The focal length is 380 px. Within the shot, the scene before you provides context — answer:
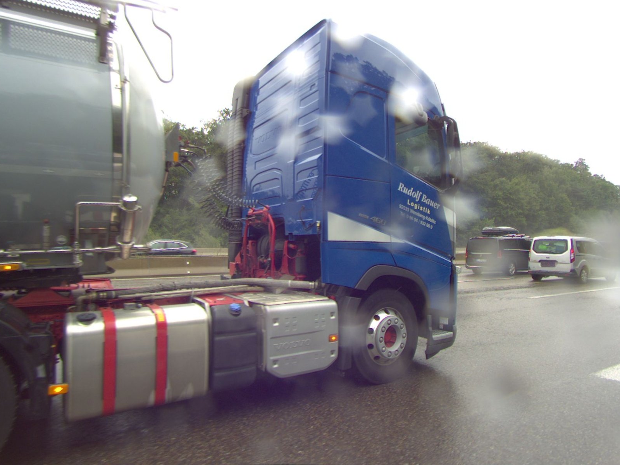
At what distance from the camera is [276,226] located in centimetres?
393

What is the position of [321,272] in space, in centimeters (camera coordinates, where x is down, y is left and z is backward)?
(36, -10, -357)

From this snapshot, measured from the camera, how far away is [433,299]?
4.49 m

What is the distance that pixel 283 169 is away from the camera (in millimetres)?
3848

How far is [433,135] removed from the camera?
442 cm

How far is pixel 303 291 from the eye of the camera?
3655 mm

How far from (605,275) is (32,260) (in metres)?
20.1

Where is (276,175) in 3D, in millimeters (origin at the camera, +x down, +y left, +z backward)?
(-558, 349, -3904)

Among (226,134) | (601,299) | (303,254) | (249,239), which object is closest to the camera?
(303,254)

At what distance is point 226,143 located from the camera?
193 inches

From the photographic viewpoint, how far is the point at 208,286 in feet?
11.9

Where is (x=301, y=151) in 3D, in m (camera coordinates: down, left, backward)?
(-0.72, 0.08, -3.56)

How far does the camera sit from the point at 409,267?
166 inches

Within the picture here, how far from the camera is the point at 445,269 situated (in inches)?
181

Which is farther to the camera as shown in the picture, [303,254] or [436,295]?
[436,295]

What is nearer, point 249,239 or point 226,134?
point 249,239

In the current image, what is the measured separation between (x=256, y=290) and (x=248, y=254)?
0.65 m

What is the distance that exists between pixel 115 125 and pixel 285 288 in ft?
7.05

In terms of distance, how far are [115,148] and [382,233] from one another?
262cm

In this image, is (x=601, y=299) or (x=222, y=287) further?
(x=601, y=299)

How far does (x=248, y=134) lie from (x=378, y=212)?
5.72 feet

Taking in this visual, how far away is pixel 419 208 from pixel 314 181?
146 cm

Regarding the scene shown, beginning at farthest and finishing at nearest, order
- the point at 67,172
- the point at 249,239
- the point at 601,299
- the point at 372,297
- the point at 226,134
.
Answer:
the point at 601,299, the point at 226,134, the point at 249,239, the point at 372,297, the point at 67,172
